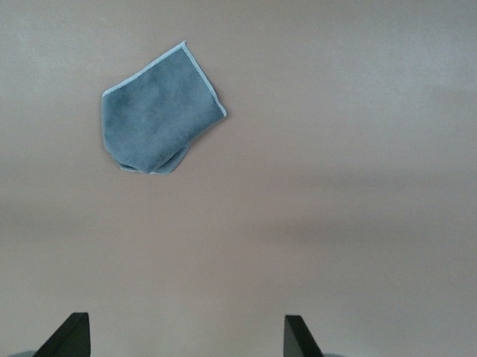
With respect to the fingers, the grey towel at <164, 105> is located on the left.
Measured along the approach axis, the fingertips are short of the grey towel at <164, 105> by 393 millimetres.
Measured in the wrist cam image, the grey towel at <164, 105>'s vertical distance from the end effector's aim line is 169 millimetres up.
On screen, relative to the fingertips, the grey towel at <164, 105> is higher.
